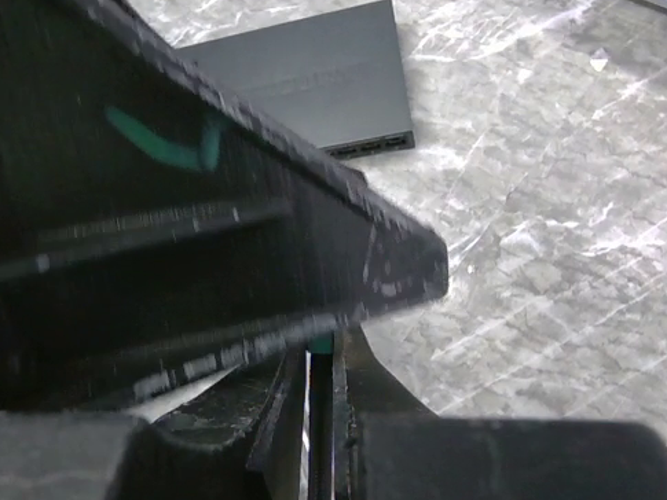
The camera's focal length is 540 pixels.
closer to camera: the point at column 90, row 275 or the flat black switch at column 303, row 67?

The point at column 90, row 275 is nearer the lens.

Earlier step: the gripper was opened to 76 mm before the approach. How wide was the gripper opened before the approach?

76 mm

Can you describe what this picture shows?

A close-up of dark gripper parts fills much of the view, with a flat dark box with ports lying on a grey marble-patterned surface behind them.

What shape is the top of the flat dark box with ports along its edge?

Its top is rectangular.

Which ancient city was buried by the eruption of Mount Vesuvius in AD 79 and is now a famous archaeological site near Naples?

The city was Pompeii.

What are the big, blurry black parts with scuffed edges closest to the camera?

Parts of the gripper

